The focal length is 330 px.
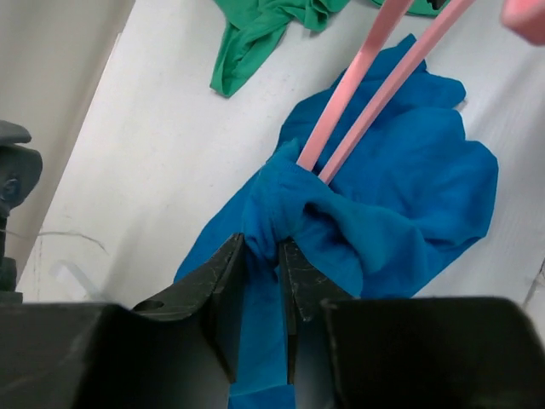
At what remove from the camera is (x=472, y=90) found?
33.0 cm

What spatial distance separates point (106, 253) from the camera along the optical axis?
0.52m

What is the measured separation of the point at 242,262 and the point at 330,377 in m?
0.10

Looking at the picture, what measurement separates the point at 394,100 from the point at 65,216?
566mm

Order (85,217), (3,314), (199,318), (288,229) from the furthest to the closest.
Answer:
1. (85,217)
2. (288,229)
3. (199,318)
4. (3,314)

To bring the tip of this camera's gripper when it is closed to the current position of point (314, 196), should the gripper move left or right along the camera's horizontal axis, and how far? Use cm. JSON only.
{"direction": "right", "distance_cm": 2.3}

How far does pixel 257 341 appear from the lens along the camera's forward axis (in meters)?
0.14

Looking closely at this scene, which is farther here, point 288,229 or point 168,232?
point 168,232

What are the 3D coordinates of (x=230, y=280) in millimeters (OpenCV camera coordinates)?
(-13, 21, 98)

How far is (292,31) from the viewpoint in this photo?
437mm

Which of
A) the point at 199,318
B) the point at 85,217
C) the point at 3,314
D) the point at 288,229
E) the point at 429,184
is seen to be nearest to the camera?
the point at 3,314

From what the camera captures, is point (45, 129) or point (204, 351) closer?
point (204, 351)

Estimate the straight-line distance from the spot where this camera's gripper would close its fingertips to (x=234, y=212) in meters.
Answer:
0.28

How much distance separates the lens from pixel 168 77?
1.727ft

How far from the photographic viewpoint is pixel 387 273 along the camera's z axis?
0.949 feet

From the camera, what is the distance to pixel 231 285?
3.82 inches

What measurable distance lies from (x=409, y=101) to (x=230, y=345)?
309 millimetres

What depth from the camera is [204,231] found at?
1.447 ft

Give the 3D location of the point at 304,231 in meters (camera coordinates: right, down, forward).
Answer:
(0.013, 0.010, 0.149)

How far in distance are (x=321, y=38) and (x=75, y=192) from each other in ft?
1.57

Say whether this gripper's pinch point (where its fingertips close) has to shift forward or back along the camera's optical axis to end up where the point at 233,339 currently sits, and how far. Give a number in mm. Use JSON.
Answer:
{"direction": "back", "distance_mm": 47}

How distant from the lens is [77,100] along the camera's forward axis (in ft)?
2.04

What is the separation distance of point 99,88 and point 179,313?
660mm

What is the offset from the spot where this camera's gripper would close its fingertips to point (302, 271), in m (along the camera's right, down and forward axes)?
(0.014, 0.003, -0.049)

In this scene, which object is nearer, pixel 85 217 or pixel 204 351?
pixel 204 351

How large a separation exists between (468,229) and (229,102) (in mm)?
334

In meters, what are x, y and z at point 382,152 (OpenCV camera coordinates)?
(0.108, -0.056, 0.332)
